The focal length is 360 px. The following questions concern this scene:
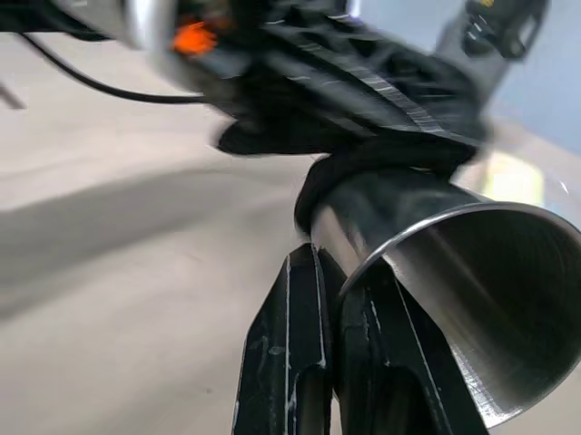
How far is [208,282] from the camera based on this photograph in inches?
8.42

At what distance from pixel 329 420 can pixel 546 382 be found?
5.1 cm

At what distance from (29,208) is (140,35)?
172mm

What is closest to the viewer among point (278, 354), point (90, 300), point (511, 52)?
point (278, 354)

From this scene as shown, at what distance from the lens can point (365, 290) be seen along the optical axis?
0.226ft

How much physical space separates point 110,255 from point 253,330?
181 mm

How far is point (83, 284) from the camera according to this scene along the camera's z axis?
197mm

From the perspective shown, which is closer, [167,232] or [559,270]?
[559,270]

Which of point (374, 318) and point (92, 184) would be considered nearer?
point (374, 318)

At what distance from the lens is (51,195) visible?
0.24 meters

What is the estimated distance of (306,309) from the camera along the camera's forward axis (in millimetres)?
65

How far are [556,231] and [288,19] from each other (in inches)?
3.26

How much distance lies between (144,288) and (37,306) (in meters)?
0.05

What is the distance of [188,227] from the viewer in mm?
244

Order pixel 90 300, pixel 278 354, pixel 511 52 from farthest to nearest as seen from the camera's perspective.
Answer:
pixel 511 52
pixel 90 300
pixel 278 354

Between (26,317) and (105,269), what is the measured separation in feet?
0.14

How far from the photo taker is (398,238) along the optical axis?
0.209 ft

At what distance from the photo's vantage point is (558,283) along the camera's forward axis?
0.235 ft

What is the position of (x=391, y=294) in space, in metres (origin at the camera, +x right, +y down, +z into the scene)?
(0.020, 0.015, 0.067)

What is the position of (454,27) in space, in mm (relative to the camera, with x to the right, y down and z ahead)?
(184, -210, 382)

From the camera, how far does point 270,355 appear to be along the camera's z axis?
59 millimetres

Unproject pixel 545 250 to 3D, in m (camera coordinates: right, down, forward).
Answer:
(0.053, 0.007, 0.072)

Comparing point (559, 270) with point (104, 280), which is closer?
point (559, 270)
